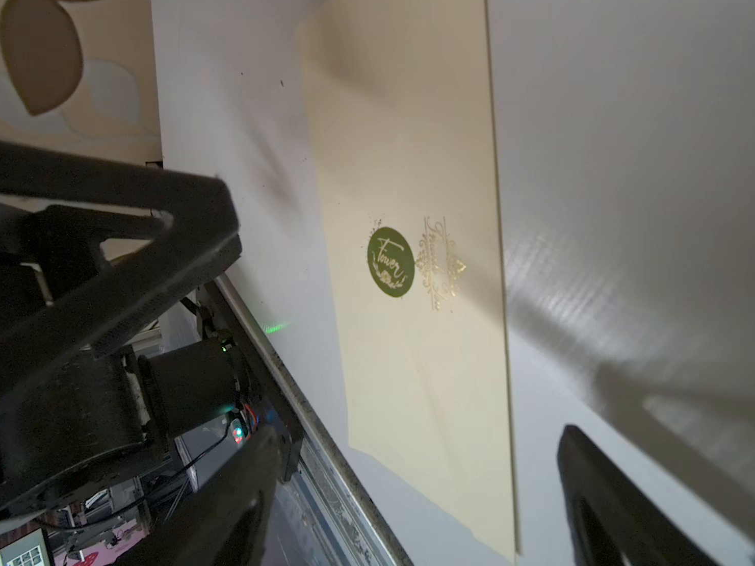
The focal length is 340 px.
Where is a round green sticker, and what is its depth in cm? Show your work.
Pixel: (390, 252)
Edge pixels: (391, 228), (391, 296)
Apparent size = 296 - 228 = 68 px
Actual size: about 3.0 cm
Distance from the camera = focal length * actual size / apparent size = 340 * 3.0 / 68 = 15.0 cm
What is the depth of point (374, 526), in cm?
20.7
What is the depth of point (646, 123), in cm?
8.4
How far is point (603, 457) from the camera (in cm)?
8.3
